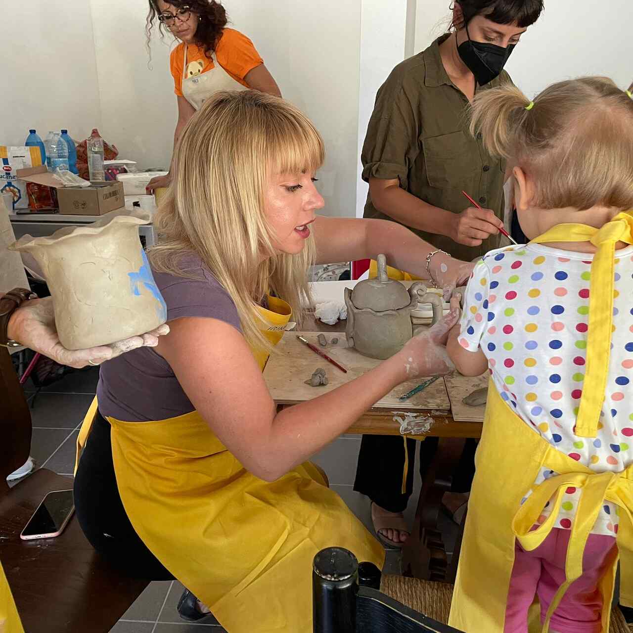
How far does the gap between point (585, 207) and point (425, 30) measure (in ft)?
12.3

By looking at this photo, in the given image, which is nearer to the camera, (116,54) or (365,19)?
(365,19)

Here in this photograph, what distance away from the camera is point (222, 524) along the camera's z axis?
1.38m

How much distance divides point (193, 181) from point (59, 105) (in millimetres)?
3852

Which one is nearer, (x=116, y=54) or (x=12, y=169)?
(x=12, y=169)

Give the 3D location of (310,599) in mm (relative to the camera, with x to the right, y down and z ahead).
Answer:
(-13, 574, 1333)

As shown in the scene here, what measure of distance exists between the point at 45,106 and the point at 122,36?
96 cm

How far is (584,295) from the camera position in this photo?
1056 mm

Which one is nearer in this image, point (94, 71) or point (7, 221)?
point (7, 221)

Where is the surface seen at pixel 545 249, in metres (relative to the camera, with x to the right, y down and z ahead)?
(0.38, -0.11, 1.10)

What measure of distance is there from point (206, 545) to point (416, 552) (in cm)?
77

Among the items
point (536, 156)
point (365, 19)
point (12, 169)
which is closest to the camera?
point (536, 156)

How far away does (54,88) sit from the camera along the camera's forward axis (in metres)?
4.61

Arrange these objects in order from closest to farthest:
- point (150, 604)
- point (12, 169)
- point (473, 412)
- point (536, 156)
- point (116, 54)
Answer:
point (536, 156), point (473, 412), point (150, 604), point (12, 169), point (116, 54)

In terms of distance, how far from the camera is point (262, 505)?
1429mm

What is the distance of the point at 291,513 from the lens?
1432 millimetres

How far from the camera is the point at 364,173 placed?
8.06ft

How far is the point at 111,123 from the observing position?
5.24 metres

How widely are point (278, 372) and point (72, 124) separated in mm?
3997

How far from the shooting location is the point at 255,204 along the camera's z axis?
1384 mm

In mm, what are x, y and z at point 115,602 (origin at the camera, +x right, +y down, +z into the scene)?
(-408, 582, 1337)

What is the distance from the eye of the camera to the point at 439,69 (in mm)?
2352

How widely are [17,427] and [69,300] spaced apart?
2.50 feet
